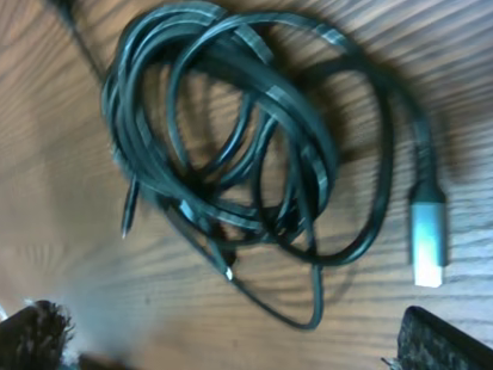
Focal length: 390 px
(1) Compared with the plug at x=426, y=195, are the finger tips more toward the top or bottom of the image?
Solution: The finger tips are closer to the bottom edge than the plug at x=426, y=195.
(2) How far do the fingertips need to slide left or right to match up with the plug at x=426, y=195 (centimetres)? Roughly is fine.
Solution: Maybe 5 cm to the right.
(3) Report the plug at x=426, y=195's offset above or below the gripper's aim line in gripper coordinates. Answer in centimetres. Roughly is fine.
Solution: Move 2 cm up.
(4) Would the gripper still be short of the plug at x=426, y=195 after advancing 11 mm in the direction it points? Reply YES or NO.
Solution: YES.
